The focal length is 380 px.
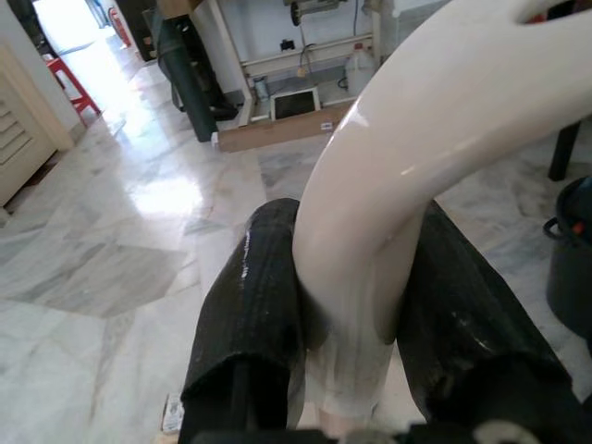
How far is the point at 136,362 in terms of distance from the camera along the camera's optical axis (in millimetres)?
957

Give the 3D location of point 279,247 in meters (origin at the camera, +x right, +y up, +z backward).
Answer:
(-0.003, -0.006, -0.068)

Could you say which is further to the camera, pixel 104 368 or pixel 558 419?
pixel 104 368

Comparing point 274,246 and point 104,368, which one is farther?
point 104,368

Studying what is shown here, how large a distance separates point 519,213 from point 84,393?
1.222 meters

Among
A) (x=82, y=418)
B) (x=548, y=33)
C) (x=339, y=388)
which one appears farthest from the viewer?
(x=82, y=418)

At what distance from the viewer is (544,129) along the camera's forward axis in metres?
0.062

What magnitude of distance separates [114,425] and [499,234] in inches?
41.30

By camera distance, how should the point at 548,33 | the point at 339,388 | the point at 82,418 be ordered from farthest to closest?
the point at 82,418, the point at 339,388, the point at 548,33

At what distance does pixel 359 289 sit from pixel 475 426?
0.130ft

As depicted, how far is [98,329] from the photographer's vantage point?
106.2 centimetres

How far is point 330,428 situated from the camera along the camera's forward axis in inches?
4.05

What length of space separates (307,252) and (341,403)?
0.053 m

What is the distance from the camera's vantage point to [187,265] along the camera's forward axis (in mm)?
1179

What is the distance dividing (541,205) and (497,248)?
208 mm

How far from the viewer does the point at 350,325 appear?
0.068 m

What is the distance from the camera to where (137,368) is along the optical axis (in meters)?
0.943

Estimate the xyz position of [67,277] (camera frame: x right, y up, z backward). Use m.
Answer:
(-0.775, -0.208, -1.268)

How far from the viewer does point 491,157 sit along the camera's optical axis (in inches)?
2.61

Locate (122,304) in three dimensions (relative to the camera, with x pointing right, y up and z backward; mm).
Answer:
(-519, -266, -1115)

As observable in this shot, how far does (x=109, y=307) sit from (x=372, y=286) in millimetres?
1233

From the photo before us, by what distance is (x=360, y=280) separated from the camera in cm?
6.0

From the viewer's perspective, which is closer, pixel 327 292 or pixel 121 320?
pixel 327 292
